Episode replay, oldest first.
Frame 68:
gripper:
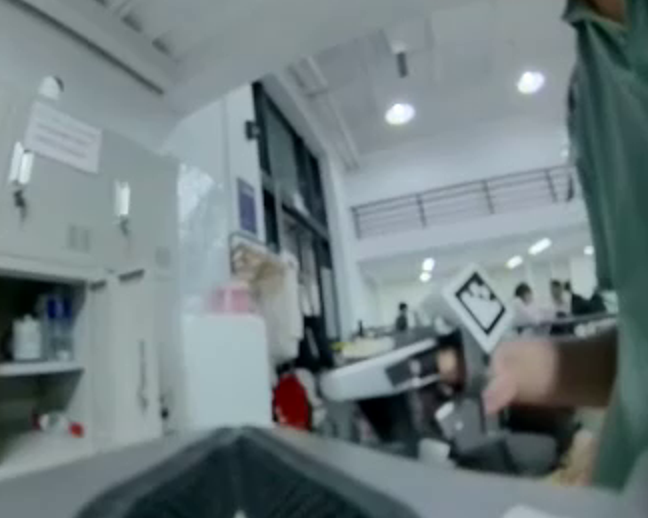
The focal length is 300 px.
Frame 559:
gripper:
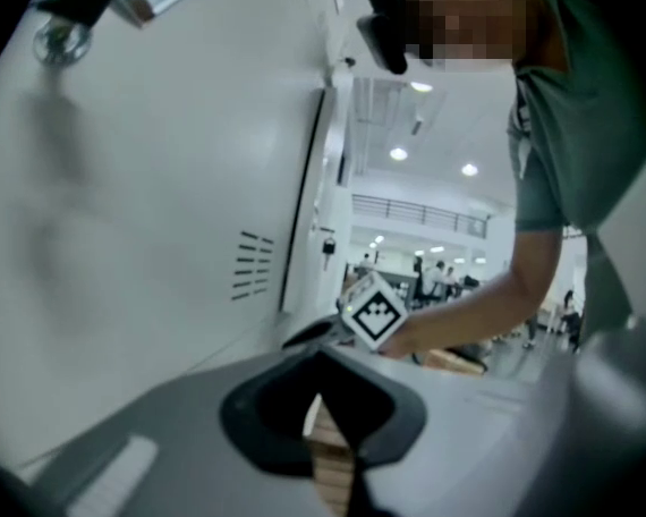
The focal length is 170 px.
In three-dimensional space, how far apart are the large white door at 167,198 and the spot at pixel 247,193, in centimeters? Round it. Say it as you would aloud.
Seven centimetres
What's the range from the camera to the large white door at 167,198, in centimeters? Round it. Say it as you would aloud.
Seven centimetres
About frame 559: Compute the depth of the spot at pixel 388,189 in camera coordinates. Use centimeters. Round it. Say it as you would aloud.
Six hundred centimetres
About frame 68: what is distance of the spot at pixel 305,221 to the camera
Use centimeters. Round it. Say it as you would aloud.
Four hundred forty-two centimetres
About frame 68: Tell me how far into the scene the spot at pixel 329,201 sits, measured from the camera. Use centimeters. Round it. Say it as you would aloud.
Six hundred eight centimetres
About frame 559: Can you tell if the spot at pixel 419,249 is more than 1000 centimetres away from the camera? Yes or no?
No
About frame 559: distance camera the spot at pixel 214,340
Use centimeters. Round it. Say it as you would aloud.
Twelve centimetres
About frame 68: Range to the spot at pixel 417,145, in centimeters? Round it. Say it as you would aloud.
Six hundred sixty centimetres
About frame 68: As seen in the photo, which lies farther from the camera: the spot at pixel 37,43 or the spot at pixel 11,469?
The spot at pixel 37,43
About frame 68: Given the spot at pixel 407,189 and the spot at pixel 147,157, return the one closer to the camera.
The spot at pixel 147,157
